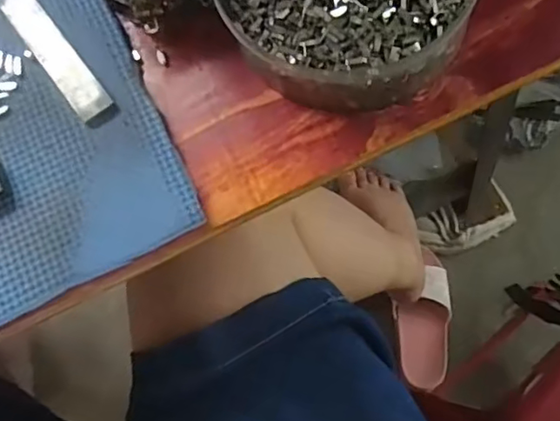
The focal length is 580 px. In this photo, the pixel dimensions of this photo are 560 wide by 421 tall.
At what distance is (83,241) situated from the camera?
0.304 meters

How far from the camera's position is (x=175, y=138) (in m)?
0.319

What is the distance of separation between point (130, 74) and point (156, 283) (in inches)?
6.55

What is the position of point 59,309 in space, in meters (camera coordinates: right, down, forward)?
(-0.110, 0.049, 0.316)

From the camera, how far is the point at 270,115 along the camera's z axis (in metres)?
0.311

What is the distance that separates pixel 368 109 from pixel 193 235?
0.111 m

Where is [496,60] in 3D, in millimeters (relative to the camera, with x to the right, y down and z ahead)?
(118, -82, 298)

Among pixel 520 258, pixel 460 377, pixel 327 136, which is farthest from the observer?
pixel 520 258

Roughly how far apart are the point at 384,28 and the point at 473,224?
0.773m

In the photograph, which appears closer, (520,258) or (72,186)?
(72,186)

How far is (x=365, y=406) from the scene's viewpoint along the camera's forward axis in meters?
0.390

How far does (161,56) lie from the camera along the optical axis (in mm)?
329

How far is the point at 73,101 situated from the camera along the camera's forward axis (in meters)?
0.315

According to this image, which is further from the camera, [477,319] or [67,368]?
[67,368]

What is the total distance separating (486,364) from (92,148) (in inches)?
26.46

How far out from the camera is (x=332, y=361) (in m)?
0.398

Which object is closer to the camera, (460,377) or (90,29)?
(90,29)

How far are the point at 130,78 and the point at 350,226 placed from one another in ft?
1.176

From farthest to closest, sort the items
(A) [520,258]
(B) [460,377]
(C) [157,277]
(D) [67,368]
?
(D) [67,368] → (A) [520,258] → (B) [460,377] → (C) [157,277]

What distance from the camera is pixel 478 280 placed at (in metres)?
0.996

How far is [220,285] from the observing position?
428 mm

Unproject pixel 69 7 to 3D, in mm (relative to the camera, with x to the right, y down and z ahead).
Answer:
(-117, -114, 334)

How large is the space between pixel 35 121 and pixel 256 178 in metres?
0.121
